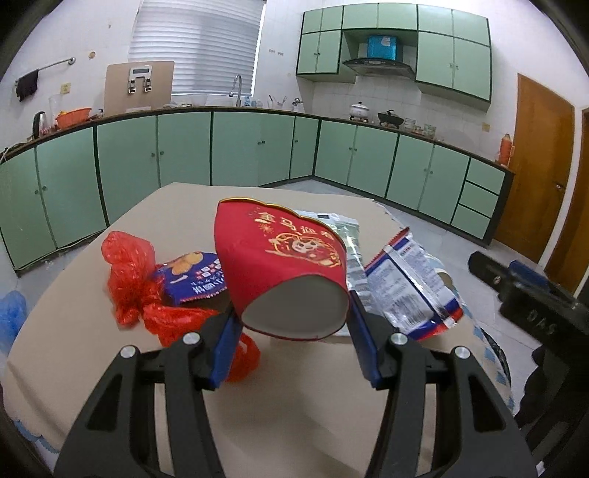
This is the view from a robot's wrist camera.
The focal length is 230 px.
Operator: I need to know which is nearer the camera, pixel column 364, row 92 or pixel column 181, row 245.
(A) pixel column 181, row 245 (B) pixel column 364, row 92
Robot: (A) pixel column 181, row 245
Operator: Which has the lower depth value, pixel column 374, row 101 or pixel column 178, row 399?
(A) pixel column 374, row 101 (B) pixel column 178, row 399
Robot: (B) pixel column 178, row 399
Operator: What's the distance to pixel column 264, row 209 from the camera position?
(A) 0.13 meters (B) 0.25 meters
Robot: (A) 0.13 meters
